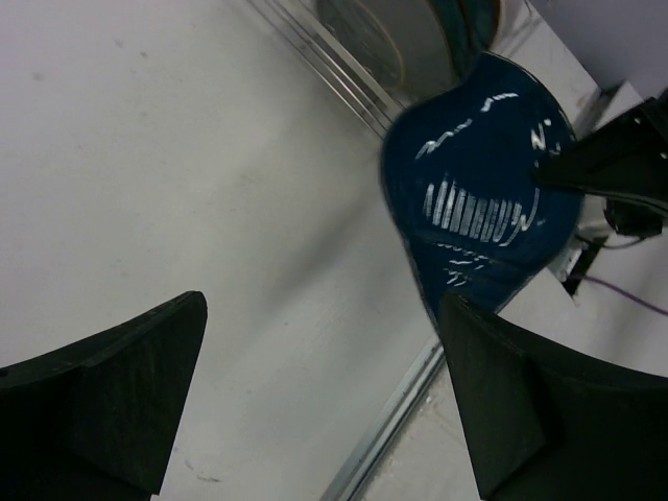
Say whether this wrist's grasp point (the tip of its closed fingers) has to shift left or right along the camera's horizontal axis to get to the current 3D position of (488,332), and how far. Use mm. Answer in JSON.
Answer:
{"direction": "right", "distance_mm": 44}

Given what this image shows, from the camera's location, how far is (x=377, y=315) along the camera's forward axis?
1.701 ft

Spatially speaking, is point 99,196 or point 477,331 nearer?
point 477,331

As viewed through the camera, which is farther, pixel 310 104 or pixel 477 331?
pixel 310 104

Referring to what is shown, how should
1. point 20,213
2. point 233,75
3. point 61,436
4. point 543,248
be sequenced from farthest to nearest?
point 233,75, point 20,213, point 543,248, point 61,436

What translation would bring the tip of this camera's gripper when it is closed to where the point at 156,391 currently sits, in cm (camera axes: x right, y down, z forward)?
(-4.4, 2.1, -3.9)

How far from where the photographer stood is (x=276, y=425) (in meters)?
0.46

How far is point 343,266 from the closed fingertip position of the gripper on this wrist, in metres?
0.36

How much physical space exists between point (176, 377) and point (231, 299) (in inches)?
13.53

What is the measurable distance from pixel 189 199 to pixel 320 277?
17.6cm

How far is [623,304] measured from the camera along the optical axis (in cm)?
66.1

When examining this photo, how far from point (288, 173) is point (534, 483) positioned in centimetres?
45.4

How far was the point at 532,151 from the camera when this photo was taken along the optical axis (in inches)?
12.12

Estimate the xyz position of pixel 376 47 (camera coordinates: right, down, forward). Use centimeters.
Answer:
(4.0, -21.4, 41.5)

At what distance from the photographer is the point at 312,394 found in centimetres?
48.0

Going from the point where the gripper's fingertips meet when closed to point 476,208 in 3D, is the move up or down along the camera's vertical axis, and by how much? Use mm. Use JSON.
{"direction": "up", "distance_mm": 51}

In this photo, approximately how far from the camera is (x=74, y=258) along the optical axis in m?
0.41

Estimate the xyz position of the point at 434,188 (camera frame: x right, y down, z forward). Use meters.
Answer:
(0.069, -0.048, 0.287)

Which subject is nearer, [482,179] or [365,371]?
[482,179]

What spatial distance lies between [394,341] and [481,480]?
419mm

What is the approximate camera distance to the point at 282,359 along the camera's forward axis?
18.59 inches

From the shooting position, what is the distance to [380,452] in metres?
0.50

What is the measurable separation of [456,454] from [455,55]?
0.47 metres

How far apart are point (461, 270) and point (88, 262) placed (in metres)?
0.37

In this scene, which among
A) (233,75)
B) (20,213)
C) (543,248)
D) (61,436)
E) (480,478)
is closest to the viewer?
(61,436)

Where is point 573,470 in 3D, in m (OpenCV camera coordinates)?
(0.040, 0.037, 0.069)

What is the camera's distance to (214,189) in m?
0.47
